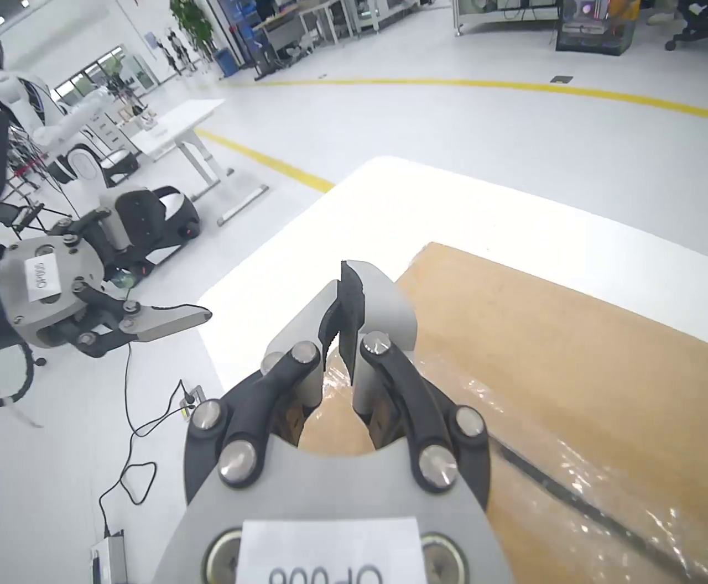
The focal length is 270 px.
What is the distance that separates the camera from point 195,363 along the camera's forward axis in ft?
4.153

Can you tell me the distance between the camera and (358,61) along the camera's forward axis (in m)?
3.177

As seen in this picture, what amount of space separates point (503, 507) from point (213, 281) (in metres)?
1.678

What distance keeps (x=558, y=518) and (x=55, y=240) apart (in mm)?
340

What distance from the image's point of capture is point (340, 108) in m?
2.464

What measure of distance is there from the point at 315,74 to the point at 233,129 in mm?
1344

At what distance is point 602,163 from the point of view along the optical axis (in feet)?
3.749

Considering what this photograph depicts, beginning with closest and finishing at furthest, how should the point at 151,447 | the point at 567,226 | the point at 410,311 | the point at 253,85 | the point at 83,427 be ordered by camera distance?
the point at 410,311, the point at 567,226, the point at 151,447, the point at 83,427, the point at 253,85

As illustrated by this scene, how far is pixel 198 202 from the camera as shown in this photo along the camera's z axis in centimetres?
227.1

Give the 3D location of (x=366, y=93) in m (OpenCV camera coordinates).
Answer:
(0.225, -1.830, 2.477)

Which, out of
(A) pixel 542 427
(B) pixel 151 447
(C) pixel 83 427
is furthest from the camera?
(C) pixel 83 427

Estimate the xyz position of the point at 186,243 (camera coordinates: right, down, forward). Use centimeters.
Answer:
(-114.4, -29.8, 192.0)

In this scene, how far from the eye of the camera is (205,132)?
3.501 meters

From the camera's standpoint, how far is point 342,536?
47 millimetres

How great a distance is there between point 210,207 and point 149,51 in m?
5.474

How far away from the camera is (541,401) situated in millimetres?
141

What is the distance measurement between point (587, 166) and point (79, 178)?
8.882 ft

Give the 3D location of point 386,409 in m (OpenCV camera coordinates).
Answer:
(0.013, 0.038, 0.080)

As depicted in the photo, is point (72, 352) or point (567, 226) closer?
point (567, 226)

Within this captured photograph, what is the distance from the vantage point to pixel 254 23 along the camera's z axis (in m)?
4.231

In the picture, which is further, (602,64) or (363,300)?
(602,64)

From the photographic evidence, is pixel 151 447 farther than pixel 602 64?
No

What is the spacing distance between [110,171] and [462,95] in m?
4.096
